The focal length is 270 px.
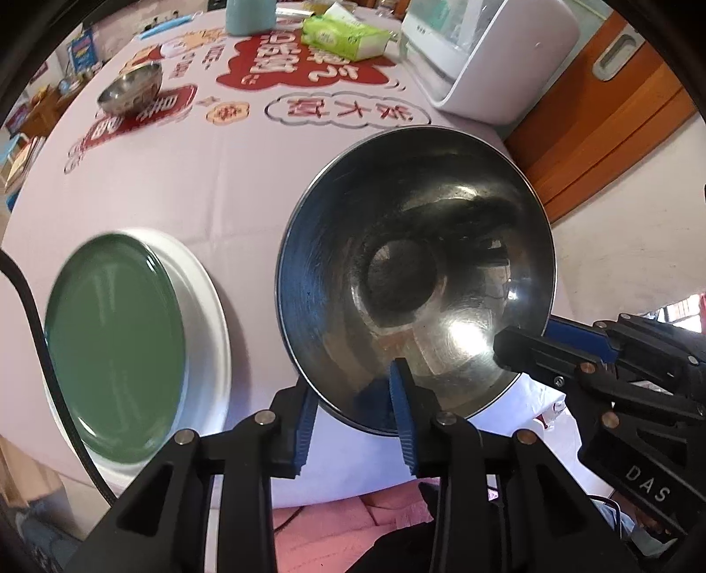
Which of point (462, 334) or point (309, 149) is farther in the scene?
point (309, 149)

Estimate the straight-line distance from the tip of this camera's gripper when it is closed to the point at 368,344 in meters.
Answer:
0.016

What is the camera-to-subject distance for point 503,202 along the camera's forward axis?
11.2 centimetres

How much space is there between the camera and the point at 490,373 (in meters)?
0.126

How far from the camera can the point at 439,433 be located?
0.071 m

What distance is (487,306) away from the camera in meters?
0.138

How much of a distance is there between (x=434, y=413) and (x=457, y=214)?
99mm

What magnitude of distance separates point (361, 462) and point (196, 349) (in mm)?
154

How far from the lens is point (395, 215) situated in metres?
0.129

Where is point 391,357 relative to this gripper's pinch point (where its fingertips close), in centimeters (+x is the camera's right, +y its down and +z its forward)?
(2.1, -0.4, 0.8)

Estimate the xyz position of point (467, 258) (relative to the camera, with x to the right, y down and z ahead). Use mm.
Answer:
(64, -23, 141)

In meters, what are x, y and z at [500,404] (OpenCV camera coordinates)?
(0.147, 0.104, 0.226)

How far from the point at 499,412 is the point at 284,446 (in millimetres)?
236

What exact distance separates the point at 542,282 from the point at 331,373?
4.50 inches

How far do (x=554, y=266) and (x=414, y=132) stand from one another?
0.093 meters

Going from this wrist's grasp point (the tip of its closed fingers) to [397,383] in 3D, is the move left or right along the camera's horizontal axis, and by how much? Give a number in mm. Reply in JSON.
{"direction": "right", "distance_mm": 18}

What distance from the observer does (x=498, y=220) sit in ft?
0.396

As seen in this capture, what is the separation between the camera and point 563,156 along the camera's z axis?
0.829 ft

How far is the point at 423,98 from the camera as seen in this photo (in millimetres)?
333

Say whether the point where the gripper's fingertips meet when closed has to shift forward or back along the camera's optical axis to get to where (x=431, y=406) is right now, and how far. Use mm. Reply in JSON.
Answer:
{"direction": "back", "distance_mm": 45}

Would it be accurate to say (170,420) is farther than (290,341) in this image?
Yes

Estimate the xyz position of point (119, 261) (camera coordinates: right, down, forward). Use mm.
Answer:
(-180, -30, 152)

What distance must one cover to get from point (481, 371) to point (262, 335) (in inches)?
6.16

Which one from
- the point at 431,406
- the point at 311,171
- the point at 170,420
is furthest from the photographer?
the point at 311,171

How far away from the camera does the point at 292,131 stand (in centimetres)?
26.2

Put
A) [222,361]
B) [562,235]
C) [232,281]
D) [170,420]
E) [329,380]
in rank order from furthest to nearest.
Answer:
1. [562,235]
2. [232,281]
3. [222,361]
4. [170,420]
5. [329,380]

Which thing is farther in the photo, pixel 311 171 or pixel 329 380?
pixel 311 171
